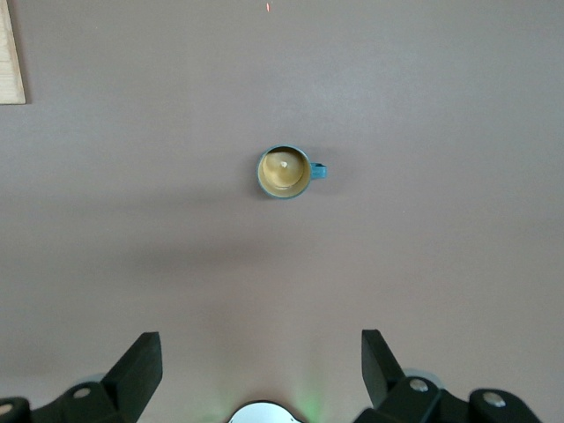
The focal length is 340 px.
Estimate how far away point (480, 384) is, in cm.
68.7
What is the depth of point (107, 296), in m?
0.654
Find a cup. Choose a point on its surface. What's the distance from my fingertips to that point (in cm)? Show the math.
Where the fingertips would meet: at (261, 337), depth ≈ 16.4 cm
Cup: at (285, 172), depth ≈ 59.4 cm
Ahead = object depth − fingertip depth = 59.4 − 16.4 = 43.0 cm
Right of the fingertips ≈ 1.4 cm
Down from the fingertips ≈ -13.0 cm
Total distance = √(ahead² + right² + down²) = √(43.0² + 1.4² + (-13.0)²) = 44.9 cm
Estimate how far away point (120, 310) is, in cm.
66.0
